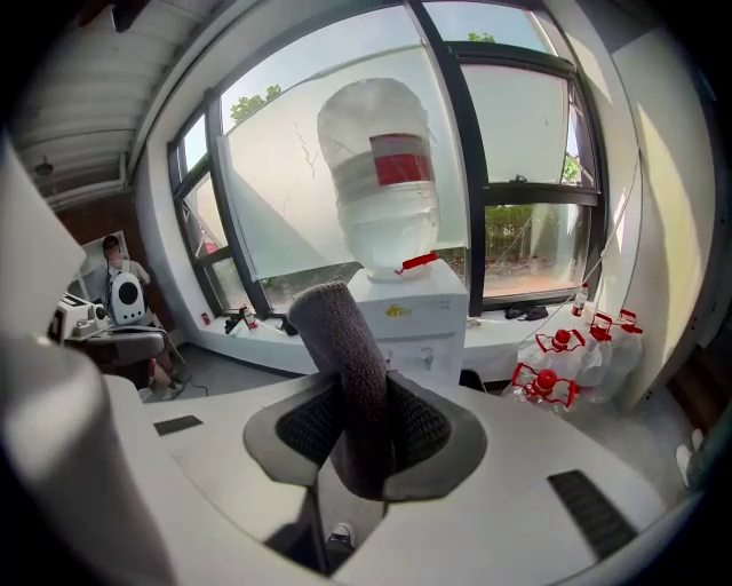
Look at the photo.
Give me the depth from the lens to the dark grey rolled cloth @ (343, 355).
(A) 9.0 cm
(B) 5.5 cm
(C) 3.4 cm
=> A
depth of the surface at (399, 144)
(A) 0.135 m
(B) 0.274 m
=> B
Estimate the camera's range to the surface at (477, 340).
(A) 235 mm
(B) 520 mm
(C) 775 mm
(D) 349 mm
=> C
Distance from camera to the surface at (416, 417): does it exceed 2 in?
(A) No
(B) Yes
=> B
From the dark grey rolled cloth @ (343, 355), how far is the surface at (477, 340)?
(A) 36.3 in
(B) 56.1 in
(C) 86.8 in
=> A
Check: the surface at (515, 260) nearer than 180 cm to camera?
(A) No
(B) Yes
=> B
